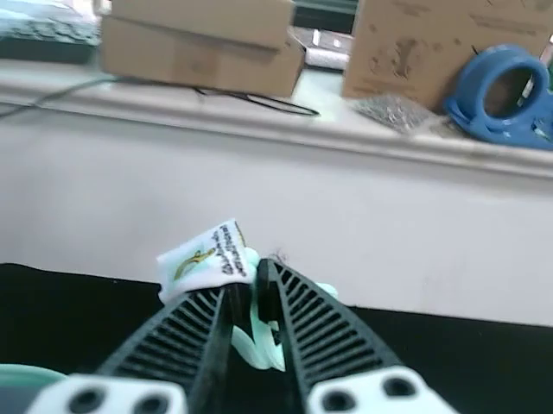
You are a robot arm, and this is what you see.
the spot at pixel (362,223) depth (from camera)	41 cm
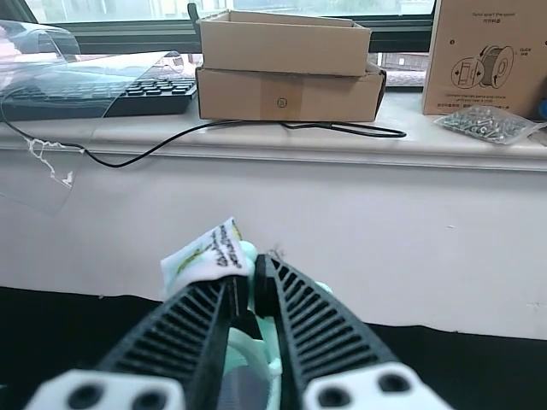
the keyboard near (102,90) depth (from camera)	39 cm
